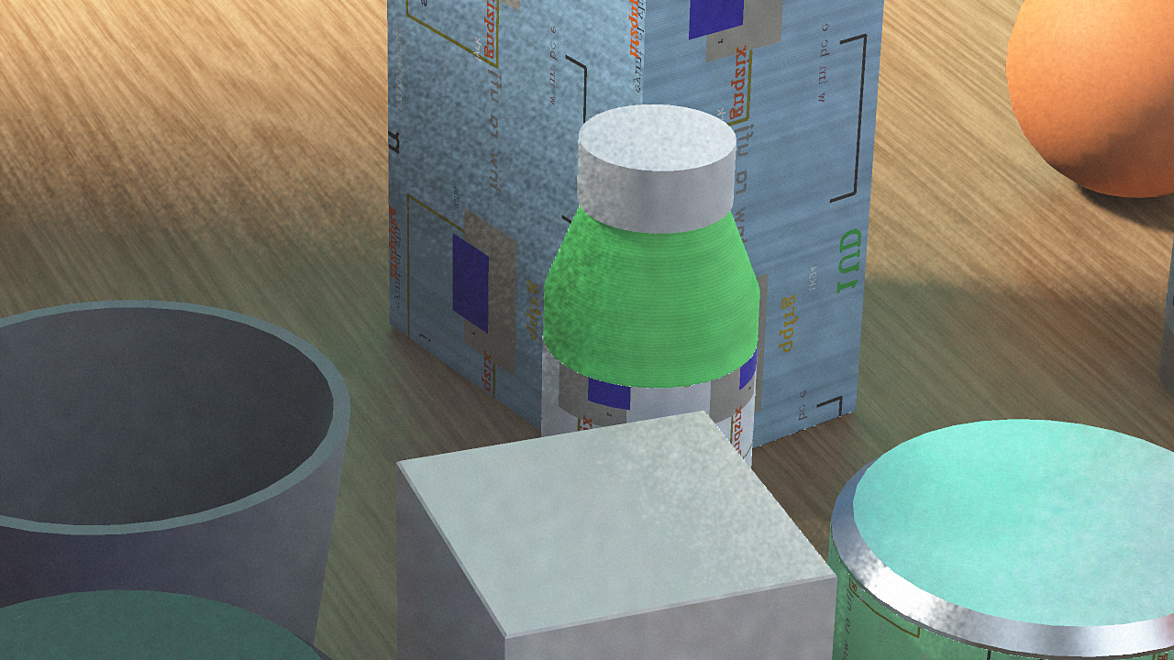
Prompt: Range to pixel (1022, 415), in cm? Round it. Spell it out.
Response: Seventy-five centimetres.

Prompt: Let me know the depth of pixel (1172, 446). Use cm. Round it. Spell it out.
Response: Seventy-four centimetres.

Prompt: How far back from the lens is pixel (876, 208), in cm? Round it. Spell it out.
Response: Eighty-four centimetres.

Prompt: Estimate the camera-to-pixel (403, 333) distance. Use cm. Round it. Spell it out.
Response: Seventy-seven centimetres.

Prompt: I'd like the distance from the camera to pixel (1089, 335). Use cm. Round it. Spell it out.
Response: Seventy-eight centimetres.

